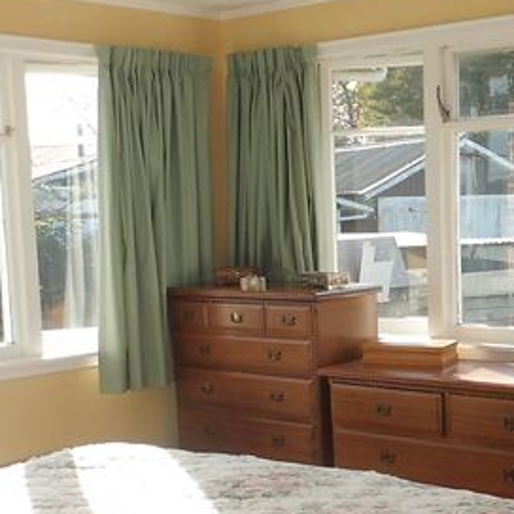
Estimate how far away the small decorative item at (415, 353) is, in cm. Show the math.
Edge pixels: (361, 353), (459, 355)
Actual size ≈ 41.9 cm
Size in pixels = √((459 - 361)² + (355 - 353)²) = 98 px
Focal length ≈ 1050 px
Depth = focal length × actual size / size in pixels = 1050 × 41.9 / 98 = 448.9 cm
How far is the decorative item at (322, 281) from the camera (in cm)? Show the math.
Edge pixels: (300, 280), (350, 280)
Actual size ≈ 22.6 cm
Size in pixels = 350 - 300 = 50 px
Depth = focal length × actual size / size in pixels = 1050 × 22.6 / 50 = 474.6 cm
